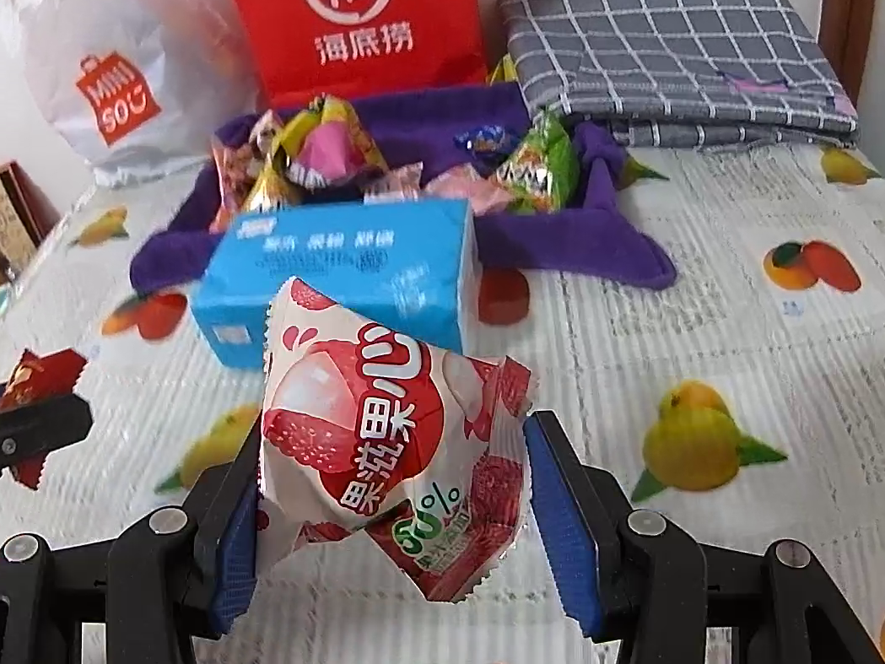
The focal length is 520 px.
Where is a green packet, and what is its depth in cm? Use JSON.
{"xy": [540, 172], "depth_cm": 34.2}
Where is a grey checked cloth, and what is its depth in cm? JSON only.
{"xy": [671, 58], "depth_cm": 40.9}
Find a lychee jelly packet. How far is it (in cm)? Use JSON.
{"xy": [390, 435], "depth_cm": 9.2}
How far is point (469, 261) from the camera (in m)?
0.282
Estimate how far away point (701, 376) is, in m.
0.244
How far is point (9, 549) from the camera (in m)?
0.059
